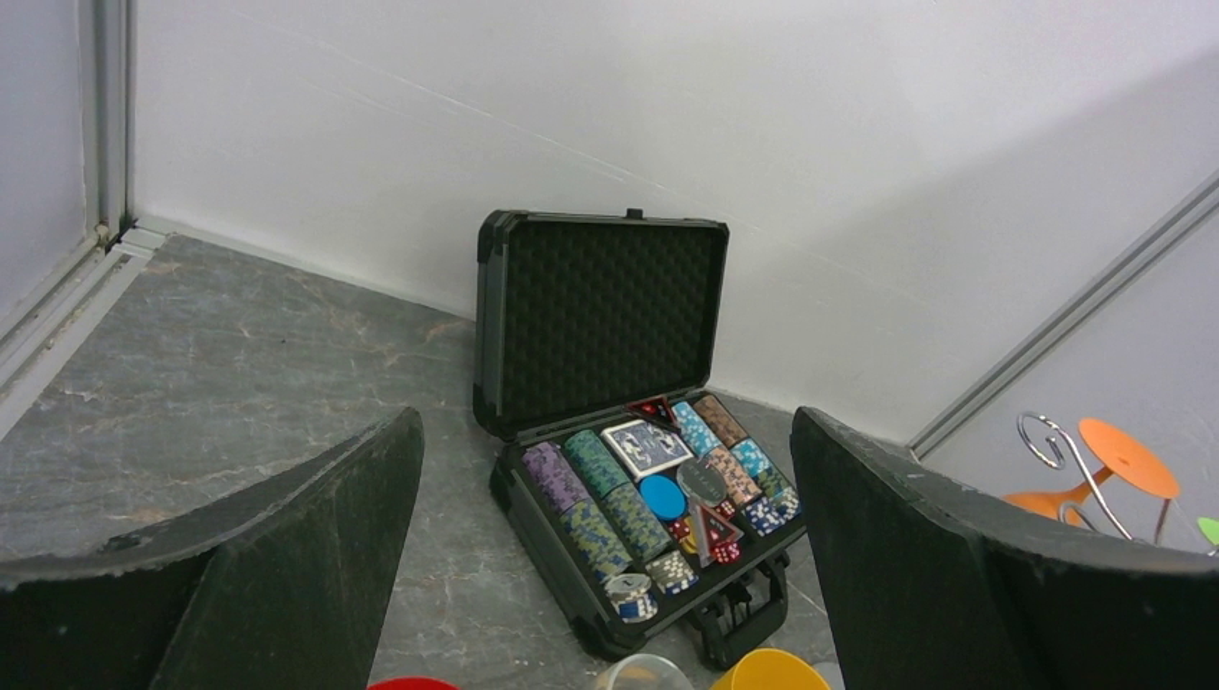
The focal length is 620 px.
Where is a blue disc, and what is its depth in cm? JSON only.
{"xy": [661, 495], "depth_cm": 61.6}
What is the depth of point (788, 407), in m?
0.973
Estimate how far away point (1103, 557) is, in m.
0.063
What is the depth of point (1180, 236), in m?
0.820
